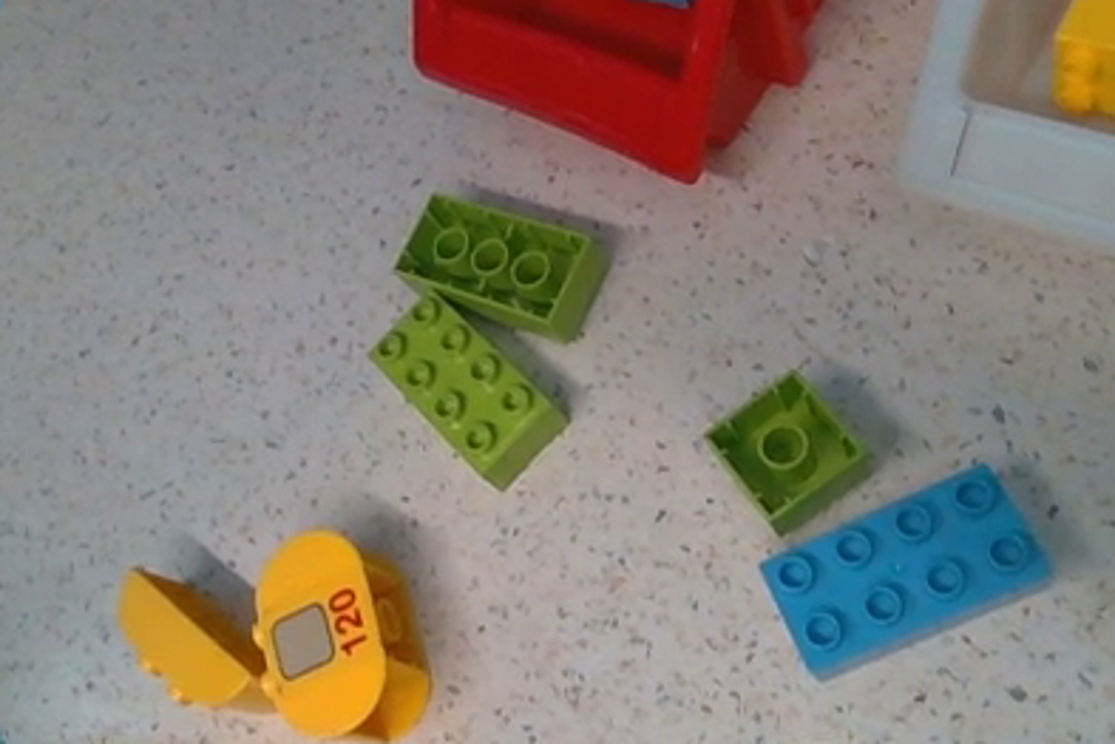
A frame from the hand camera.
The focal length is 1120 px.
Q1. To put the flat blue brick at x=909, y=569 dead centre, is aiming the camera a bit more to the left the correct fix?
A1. No

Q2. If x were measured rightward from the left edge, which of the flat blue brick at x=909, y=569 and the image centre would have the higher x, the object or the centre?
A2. The object

